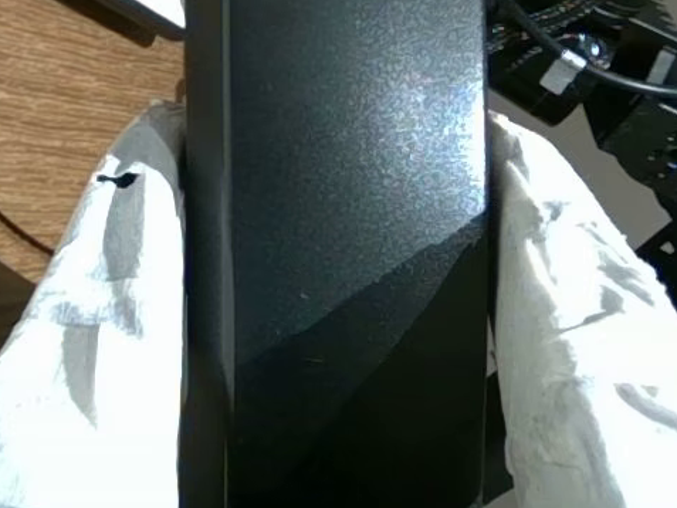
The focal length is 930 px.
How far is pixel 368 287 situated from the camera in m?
0.102

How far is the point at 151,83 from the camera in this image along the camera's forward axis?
48.8 centimetres

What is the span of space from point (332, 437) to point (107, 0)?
1.204 ft

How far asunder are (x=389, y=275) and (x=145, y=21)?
0.376 m

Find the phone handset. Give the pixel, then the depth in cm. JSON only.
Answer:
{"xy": [327, 16], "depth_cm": 10.1}

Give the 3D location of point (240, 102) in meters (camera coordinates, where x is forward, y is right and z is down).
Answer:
(0.100, -0.011, -0.017)

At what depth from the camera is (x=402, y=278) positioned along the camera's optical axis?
0.338ft

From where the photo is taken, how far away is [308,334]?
0.100m

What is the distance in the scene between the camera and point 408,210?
103 millimetres

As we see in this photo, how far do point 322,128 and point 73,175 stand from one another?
0.365 metres

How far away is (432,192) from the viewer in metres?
0.103

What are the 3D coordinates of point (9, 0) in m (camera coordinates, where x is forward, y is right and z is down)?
(0.396, -0.149, -0.115)

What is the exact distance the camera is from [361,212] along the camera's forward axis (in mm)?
102

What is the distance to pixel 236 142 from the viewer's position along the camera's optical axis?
0.326ft
